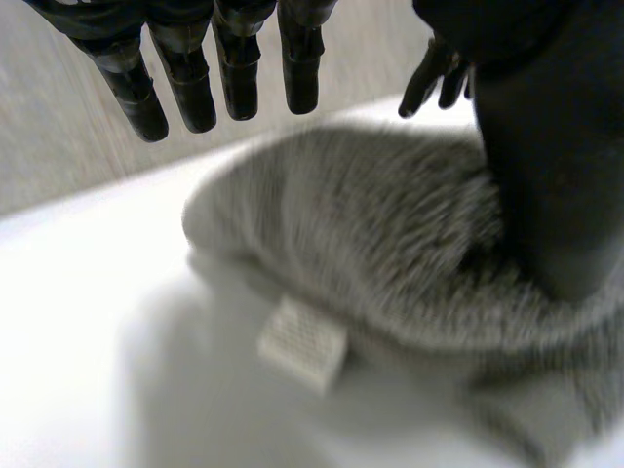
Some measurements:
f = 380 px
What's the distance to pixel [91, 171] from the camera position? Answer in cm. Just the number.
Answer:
57.7
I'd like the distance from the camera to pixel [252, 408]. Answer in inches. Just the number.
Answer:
10.4
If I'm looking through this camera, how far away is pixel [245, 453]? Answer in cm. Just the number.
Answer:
23.9
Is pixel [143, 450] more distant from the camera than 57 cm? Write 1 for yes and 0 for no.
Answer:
0
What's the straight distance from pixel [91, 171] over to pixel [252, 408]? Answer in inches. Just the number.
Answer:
19.0
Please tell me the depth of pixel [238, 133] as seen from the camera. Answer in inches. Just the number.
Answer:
27.3
